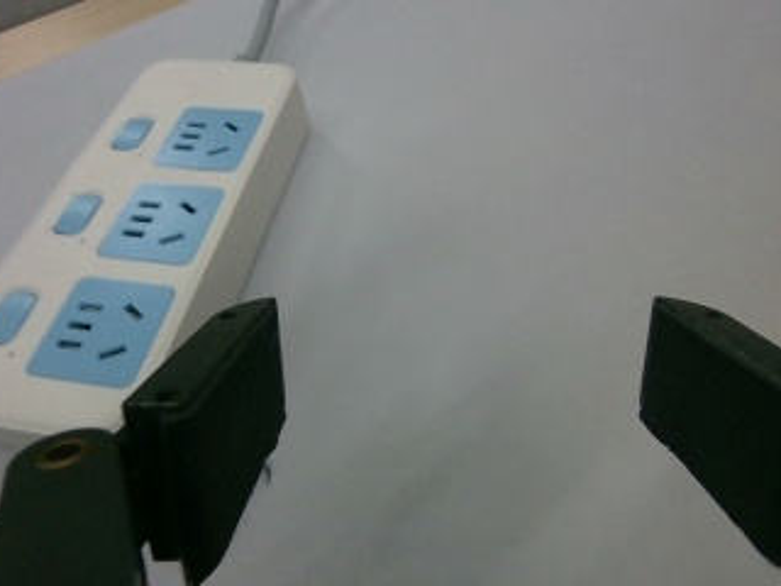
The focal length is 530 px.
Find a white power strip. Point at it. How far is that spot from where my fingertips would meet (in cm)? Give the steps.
Where the fingertips would meet: pixel (467, 328), depth ≈ 11.4 cm
White power strip: pixel (125, 264), depth ≈ 17.0 cm
Forward = object depth − fingertip depth = 17.0 − 11.4 = 5.6 cm
Right of the fingertips ≈ -10.5 cm
Down from the fingertips ≈ -1.7 cm
Straight-line distance = √(forward² + right² + down²) = √(5.6² + (-10.5)² + (-1.7)²) = 12.0 cm
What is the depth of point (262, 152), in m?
0.198
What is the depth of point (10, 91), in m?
0.276
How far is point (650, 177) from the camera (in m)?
0.225
